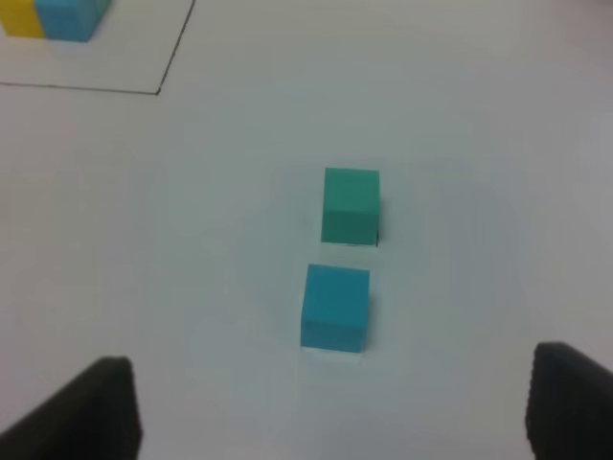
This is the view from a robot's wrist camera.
What's the depth of the small plain blue cube seen at column 334, row 308 in this frame (cm)?
~35.8 cm
Determine whether point column 434, row 123 is positioned farther from the camera than point column 197, row 312. Write 1 for yes and 0 for no.
1
Need the closer of the small plain teal-green cube seen at column 350, row 203 and point column 275, row 110 to the camera.
the small plain teal-green cube seen at column 350, row 203
Which object, point column 178, row 89 or point column 351, row 377, has more distance to the camera?
point column 178, row 89
Can you tell if point column 365, row 369 is closer to the camera than point column 119, row 233? Write 1 for yes and 0 for no.
1
